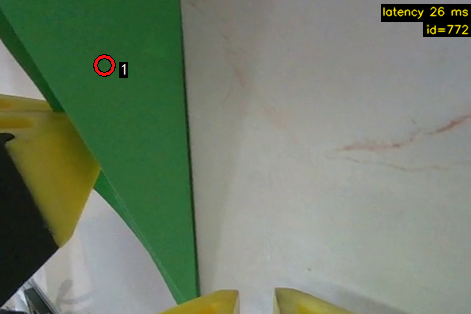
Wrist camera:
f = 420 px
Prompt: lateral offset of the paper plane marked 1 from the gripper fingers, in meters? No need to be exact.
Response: From here, 0.04 m left.

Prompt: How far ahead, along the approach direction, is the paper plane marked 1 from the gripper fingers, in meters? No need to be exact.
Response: Around 0.05 m to go.

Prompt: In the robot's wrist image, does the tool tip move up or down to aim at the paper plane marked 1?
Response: That's a move up.

